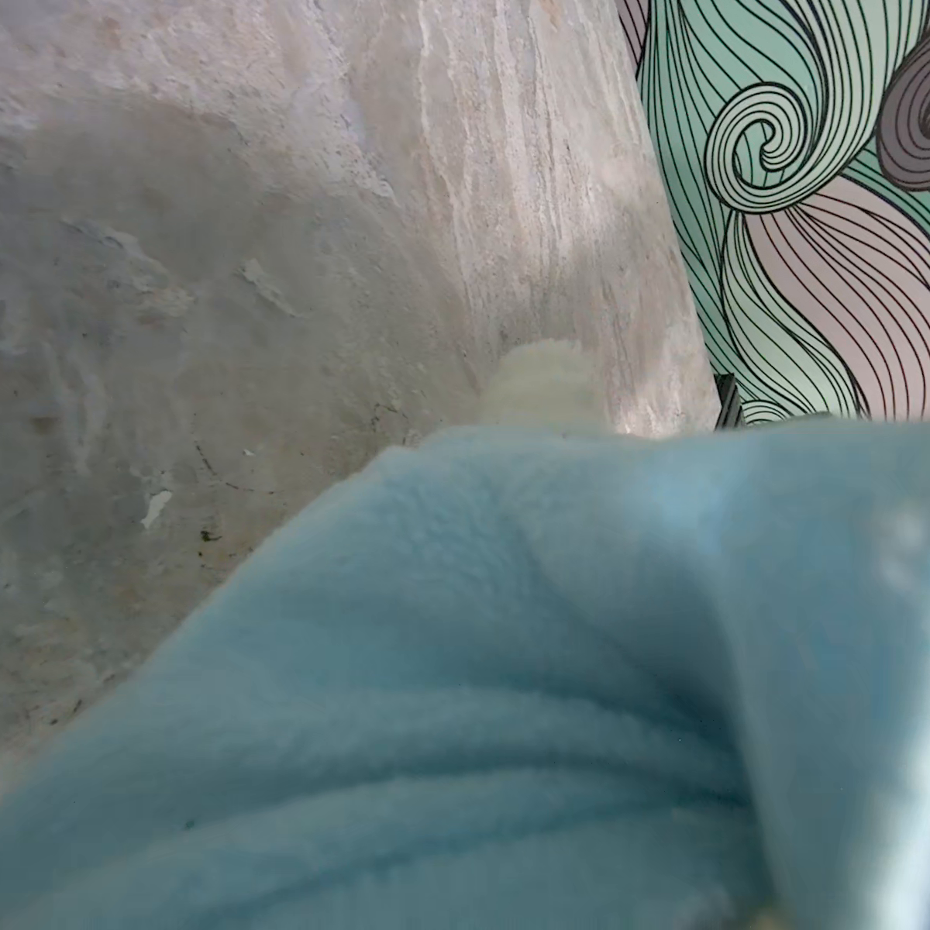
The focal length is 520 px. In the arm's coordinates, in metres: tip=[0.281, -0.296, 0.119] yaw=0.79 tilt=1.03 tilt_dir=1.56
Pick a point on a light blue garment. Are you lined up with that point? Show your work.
Light blue garment: at (687, 760)
Spot straight below the gripper: (228, 694)
Offset right in the picture ≈ -0.010 m (as if seen from straight overhead; perspective puts the point's pixel right of the landing spot)
Offset up in the picture ≈ 0.013 m (as if seen from straight overhead; perspective puts the point's pixel below the landing spot)
Picture right, in the arm's axes = (cos(yaw), sin(yaw)) = (cos(0.79), sin(0.79)) = (0.704, 0.710)
Picture up, in the arm's axes = (-sin(yaw), cos(yaw)) = (-0.710, 0.704)
Move = offset right × picture right + offset up × picture up = -0.010 × (0.704, 0.710) + 0.013 × (-0.710, 0.704) = (-0.016, 0.002) m
Goal = tip + move = (0.281, -0.296) + (-0.016, 0.002) = (0.265, -0.294) m
Distance to move = √((-0.016)² + 0.002²) = 0.016 m
Lined up (within 0.02 m)? 0.016 < 0.02, so yes
